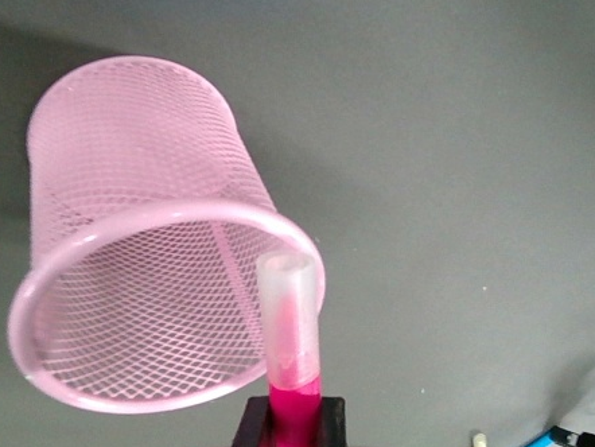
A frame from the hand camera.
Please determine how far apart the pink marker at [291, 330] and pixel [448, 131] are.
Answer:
roughly 178mm
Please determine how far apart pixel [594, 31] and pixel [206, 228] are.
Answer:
roughly 220mm
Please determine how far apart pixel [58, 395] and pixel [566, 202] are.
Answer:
roughly 334mm
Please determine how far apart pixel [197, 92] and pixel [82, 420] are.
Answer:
roughly 233mm
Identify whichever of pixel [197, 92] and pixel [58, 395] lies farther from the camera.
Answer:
pixel [197, 92]
